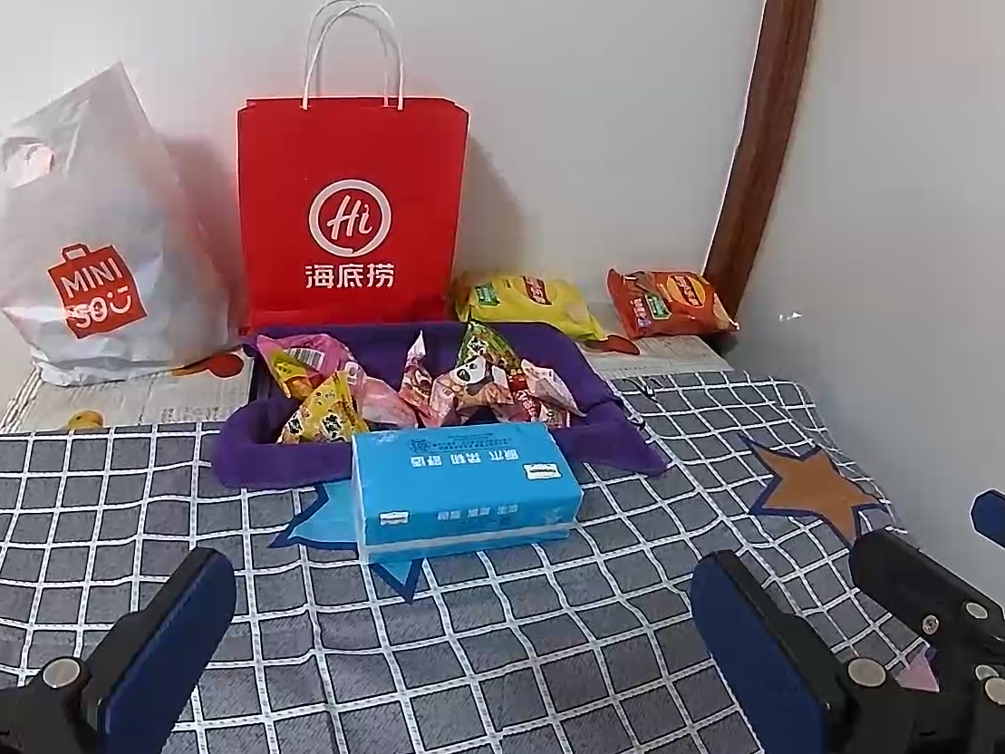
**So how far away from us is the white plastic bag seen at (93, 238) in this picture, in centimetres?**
approx. 42.0cm

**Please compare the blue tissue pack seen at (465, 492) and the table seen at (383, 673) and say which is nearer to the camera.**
the table

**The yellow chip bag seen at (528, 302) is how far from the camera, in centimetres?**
approx. 67.4cm

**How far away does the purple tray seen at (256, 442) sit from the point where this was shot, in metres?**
approx. 0.424m

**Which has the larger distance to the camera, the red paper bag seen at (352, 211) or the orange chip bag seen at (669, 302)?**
the orange chip bag

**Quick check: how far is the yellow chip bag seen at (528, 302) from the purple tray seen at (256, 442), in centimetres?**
approx. 38.2cm

